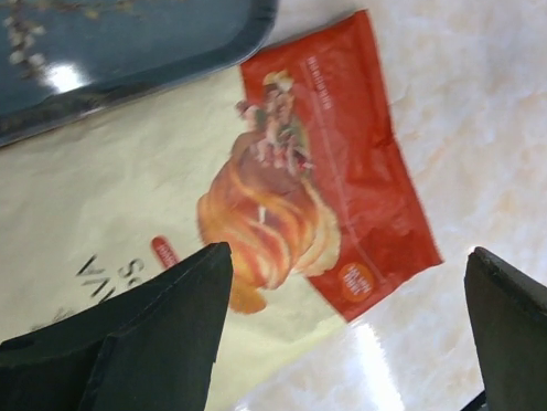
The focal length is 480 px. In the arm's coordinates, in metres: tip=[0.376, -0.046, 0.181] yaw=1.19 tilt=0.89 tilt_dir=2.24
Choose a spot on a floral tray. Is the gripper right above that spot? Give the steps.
Floral tray: at (1, 53)
Going straight down, the gripper lands at: (210, 202)
Error right in the image ≈ -0.094 m
Error up in the image ≈ 0.076 m
Image right, in the arm's axes = (cos(yaw), sin(yaw)) = (cos(1.19), sin(1.19)) = (0.372, 0.928)
Image up, in the arm's axes = (-sin(yaw), cos(yaw)) = (-0.928, 0.372)
Move = error right × image right + error up × image up = -0.094 × (0.372, 0.928) + 0.076 × (-0.928, 0.372) = (-0.105, -0.059) m
Goal = tip + move = (0.376, -0.046) + (-0.105, -0.059) = (0.271, -0.105) m
Distance to move = √((-0.105)² + (-0.059)²) = 0.120 m
Lined up (within 0.02 m)? 0.120 ≥ 0.02, so no
